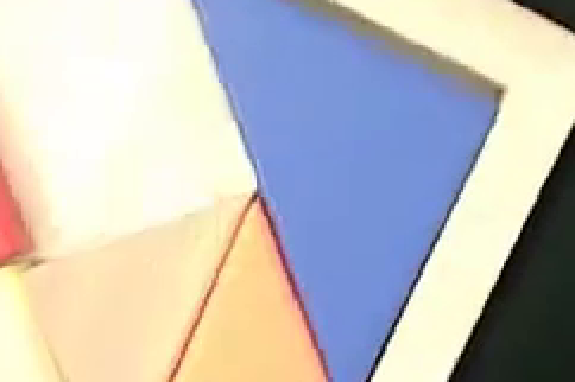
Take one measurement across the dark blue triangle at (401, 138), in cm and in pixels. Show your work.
Real size ≈ 3.6 cm
Endpoints: (256, 188), (497, 106)
Apparent size = sqrt((497 - 256)^2 + (188 - 106)^2) = 255 px
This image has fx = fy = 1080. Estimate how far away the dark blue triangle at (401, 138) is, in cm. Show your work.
Depth = focal length * real size / apparent size = 1080 * 3.6 / 255 = 15.2 cm
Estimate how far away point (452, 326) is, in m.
0.157
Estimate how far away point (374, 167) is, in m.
0.151
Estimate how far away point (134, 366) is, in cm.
15.9
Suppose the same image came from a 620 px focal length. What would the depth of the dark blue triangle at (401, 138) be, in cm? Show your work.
Depth = focal length * real size / apparent size = 620 * 3.6 / 255 = 8.8 cm
